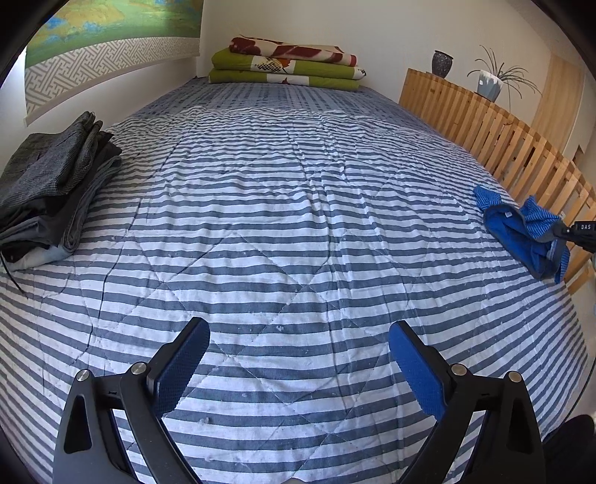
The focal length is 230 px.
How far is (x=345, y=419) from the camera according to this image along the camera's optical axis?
0.155 meters

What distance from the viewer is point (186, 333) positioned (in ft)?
0.296

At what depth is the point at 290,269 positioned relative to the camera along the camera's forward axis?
0.818 feet

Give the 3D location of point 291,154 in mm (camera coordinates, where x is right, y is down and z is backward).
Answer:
(-15, -190, -415)

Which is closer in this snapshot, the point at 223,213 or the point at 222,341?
the point at 222,341

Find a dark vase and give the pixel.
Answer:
(443, 63)

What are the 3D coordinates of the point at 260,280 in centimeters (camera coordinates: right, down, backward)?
(-4.0, 2.9, -23.7)

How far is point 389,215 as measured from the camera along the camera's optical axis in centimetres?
33.2

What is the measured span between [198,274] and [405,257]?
25.3 cm

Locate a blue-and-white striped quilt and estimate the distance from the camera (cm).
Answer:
(282,223), 29.4 cm

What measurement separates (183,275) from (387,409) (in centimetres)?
24.7

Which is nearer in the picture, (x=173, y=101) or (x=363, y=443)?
(x=363, y=443)

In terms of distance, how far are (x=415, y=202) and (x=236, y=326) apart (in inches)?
13.84

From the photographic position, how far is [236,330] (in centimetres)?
20.0

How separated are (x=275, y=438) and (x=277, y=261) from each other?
0.182 meters

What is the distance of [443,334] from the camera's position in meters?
0.212

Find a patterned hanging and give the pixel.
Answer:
[104,51]

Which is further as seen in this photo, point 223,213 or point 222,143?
point 222,143

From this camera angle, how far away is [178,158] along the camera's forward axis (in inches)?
15.01

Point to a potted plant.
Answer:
[491,82]

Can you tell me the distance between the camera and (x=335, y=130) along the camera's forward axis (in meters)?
0.537
